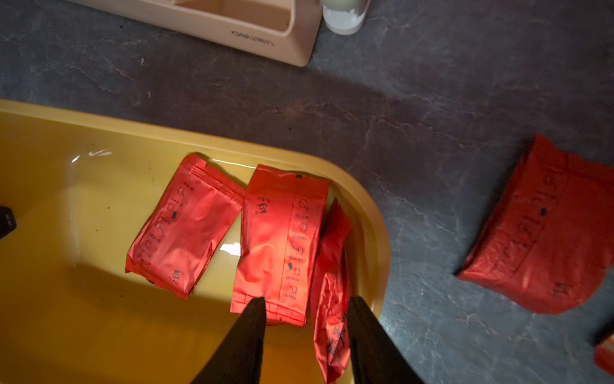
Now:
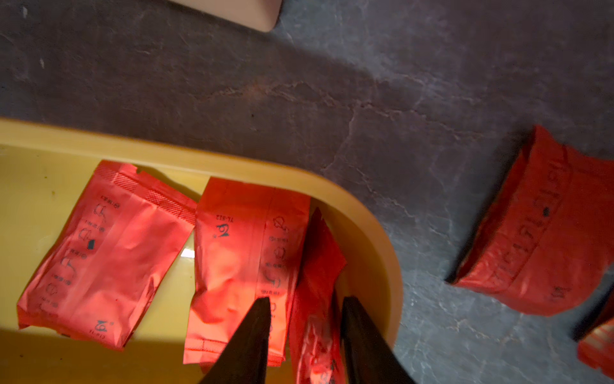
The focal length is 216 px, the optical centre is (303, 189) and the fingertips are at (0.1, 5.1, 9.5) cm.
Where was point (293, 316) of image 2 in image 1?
[313, 280]
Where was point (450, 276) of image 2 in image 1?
[457, 270]
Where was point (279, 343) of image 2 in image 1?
[302, 303]
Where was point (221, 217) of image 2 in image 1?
[262, 198]
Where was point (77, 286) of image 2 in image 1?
[163, 243]
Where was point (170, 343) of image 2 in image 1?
[218, 300]
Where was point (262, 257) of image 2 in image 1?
[290, 230]
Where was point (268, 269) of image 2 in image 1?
[294, 240]
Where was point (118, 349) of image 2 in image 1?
[183, 297]
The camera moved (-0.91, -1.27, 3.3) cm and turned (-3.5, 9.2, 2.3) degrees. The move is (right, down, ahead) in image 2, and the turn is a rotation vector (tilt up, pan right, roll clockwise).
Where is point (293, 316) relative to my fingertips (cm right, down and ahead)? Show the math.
Match in image 1: (313, 280)
Lens distortion: small
Corrected for the turn = (313, 280) rotated by (3.5, -9.2, -2.3) degrees = (282, 265)
Parallax in y = 265 - 316 = -51 px
Pixels from centre = 265 - 189 = 76 px
Depth = (focal length · move down - pixels from centre · move ahead) / parallax = (216 · (-1.27) - 76 · 3.3) / (-51) = (-274.32 - 250.8) / (-51) = -525.12 / (-51) = 10.3 cm
Right of the camera ≈ -0.5 cm
Down from the camera ≈ 5.7 cm
From the fingertips = (right, down, depth) - fingertips = (-0.5, 5.7, 10.3) - (0.1, 5.1, 9.5) = (-0.6, 0.6, 0.8) cm
Between the fingers? yes
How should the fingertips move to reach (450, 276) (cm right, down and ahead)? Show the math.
Match in image 1: (457, 270)
Lens distortion: small
Corrected for the turn = (457, 270) rotated by (3.5, -9.2, -2.3) degrees = (410, 244)
Parallax in x = 410 - 450 = -40 px
Pixels from centre = 410 - 303 = 107 px
Depth = (focal length · move right - pixels from centre · move ahead) / parallax = (216 · (-0.91) - 107 · 3.3) / (-40) = (-196.56 - 353.1) / (-40) = -549.66 / (-40) = 13.7 cm
Right of the camera ≈ 9.3 cm
Down from the camera ≈ 5.2 cm
From the fingertips = (right, down, depth) - fingertips = (9.3, 5.2, 13.7) - (0.1, 5.1, 9.5) = (9.2, 0.1, 4.2) cm
Between the fingers? no
